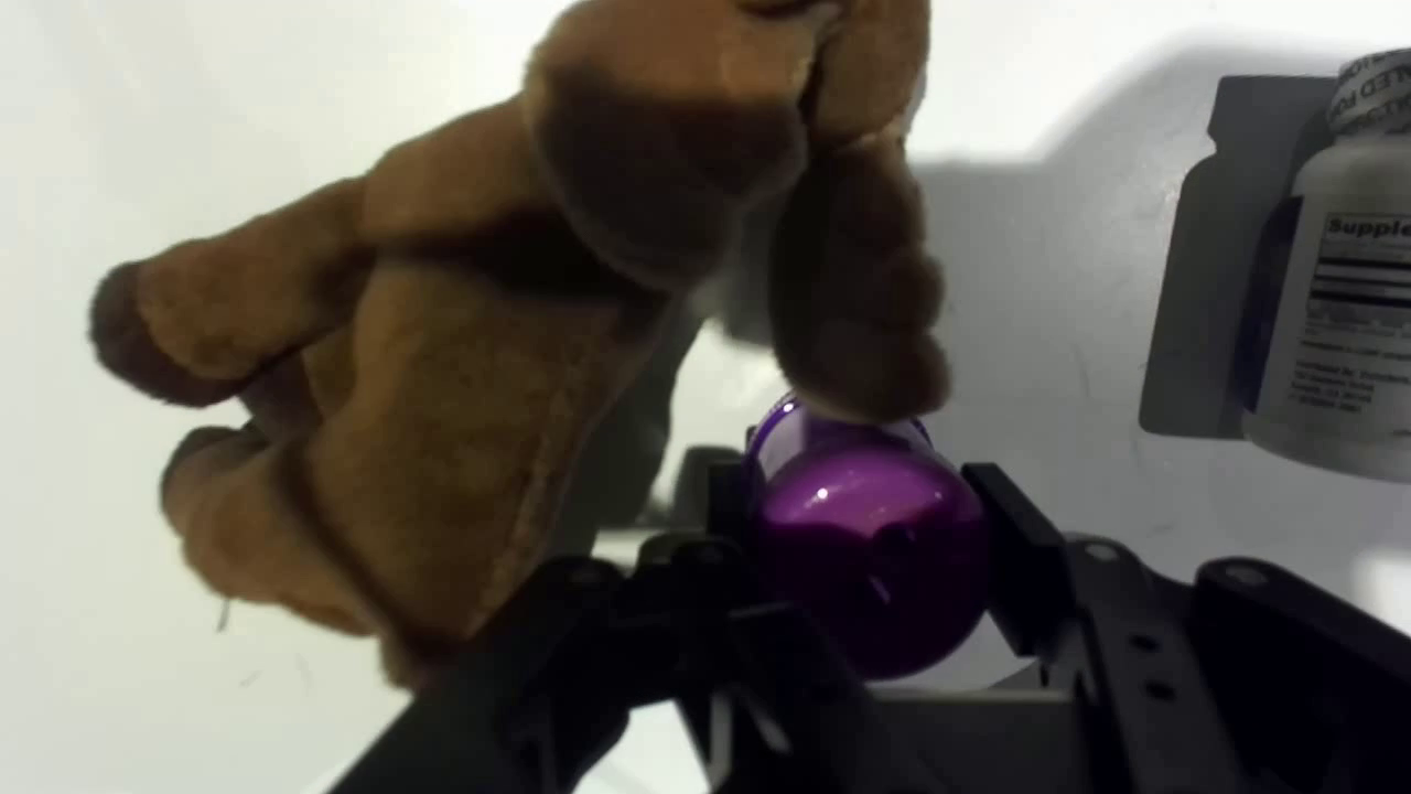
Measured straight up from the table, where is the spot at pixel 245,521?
It's 8.1 centimetres up.

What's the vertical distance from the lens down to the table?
It's 20.2 centimetres up.

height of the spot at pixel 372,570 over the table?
Its height is 8.9 centimetres.

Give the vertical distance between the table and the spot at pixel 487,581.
Its height is 8.6 centimetres.

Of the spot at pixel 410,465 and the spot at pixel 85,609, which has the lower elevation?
It's the spot at pixel 85,609.

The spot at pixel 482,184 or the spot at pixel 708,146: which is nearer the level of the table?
It's the spot at pixel 482,184.

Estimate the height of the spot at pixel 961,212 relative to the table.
Its height is 0.0 centimetres.

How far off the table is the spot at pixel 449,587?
It's 8.8 centimetres up.

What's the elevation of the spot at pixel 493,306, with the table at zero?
Its height is 7.0 centimetres.

